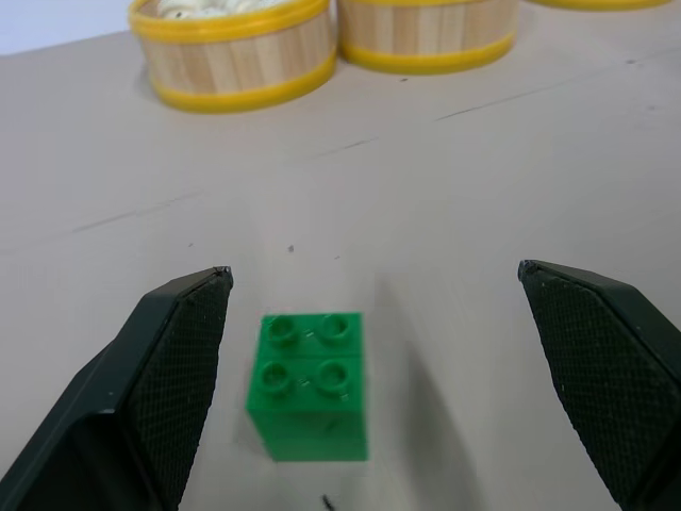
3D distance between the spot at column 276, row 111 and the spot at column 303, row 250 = 15.3 cm.
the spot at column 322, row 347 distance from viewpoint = 11.7 cm.
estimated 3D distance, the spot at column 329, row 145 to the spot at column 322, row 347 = 17.8 cm.
